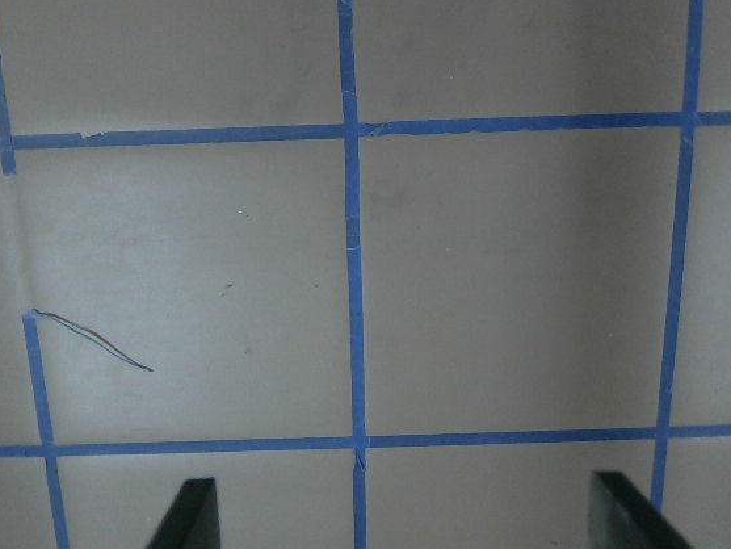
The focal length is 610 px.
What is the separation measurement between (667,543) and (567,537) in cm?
44.1

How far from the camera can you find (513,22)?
413 millimetres

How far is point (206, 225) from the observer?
442mm

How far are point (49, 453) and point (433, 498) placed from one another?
31.0 cm

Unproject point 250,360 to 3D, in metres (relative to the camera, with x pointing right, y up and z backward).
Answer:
(-0.089, -0.066, -0.467)

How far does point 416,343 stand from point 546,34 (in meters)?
0.24

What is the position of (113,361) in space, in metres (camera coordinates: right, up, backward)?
(-0.193, -0.067, -0.465)

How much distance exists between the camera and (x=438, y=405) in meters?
0.48

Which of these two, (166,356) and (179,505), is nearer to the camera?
(179,505)

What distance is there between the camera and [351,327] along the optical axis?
462mm

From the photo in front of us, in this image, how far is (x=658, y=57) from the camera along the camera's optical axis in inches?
16.52

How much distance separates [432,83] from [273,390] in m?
0.26

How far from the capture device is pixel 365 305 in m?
0.46

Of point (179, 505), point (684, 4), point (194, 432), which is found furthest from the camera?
point (194, 432)

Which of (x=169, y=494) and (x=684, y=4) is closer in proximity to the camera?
(x=684, y=4)

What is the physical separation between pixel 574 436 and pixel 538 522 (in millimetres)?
80

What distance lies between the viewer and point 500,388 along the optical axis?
0.47m

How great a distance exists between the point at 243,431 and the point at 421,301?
17.5 centimetres

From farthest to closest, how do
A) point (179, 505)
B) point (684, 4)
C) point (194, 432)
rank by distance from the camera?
point (194, 432) > point (684, 4) > point (179, 505)

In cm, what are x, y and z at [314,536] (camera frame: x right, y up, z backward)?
(-4.2, -21.6, -50.3)

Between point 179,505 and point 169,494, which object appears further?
point 169,494

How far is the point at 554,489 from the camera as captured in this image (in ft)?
1.62

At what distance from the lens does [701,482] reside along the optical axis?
495 mm
